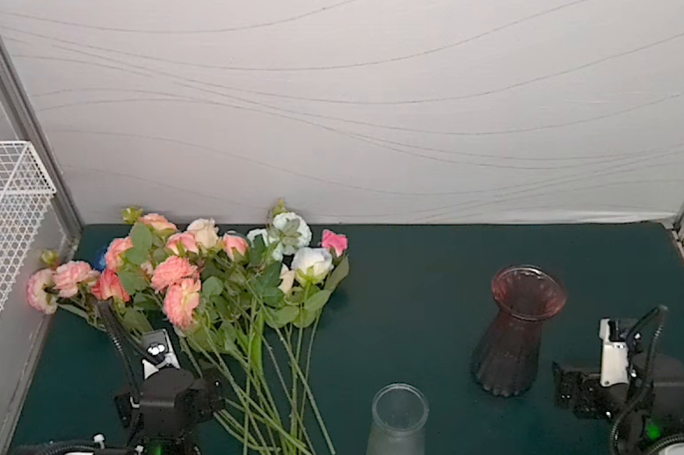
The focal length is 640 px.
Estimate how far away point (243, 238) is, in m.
1.147
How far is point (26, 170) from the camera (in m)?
0.777
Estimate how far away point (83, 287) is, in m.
1.099
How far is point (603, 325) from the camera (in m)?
0.884
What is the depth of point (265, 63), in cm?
101.0
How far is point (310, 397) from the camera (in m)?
0.994
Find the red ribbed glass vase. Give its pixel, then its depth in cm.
(509, 368), 95.0 cm
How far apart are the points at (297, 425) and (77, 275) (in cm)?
45.6
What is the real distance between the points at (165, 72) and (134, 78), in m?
0.053
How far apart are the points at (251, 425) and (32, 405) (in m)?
0.361
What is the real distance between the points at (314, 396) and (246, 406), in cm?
10.5
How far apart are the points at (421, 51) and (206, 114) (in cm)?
37.2
